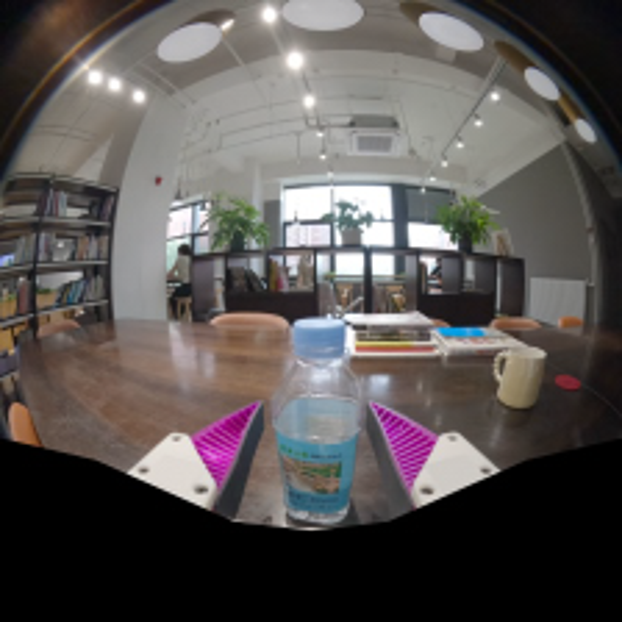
Seen from the camera, the surface at (487, 342) lies at a depth of 0.55 metres.
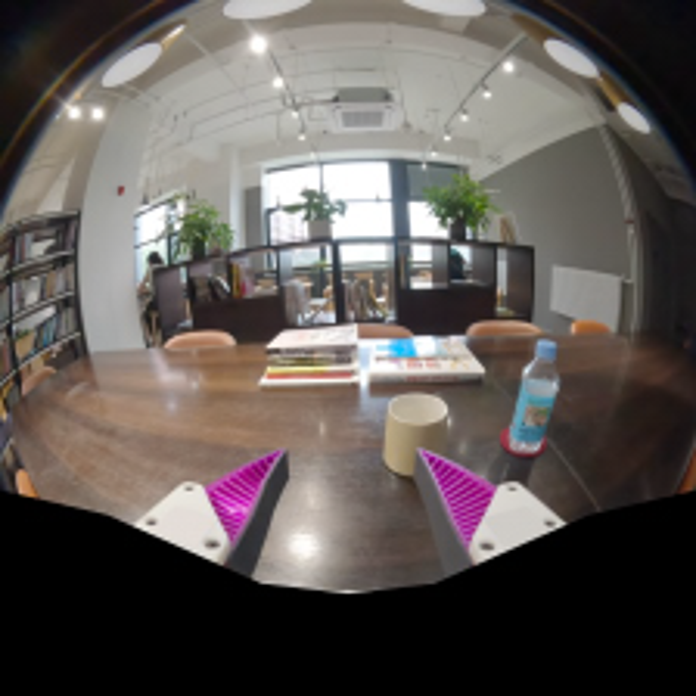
Seen from the camera, the surface at (535, 421) lies at a depth of 0.31 metres.
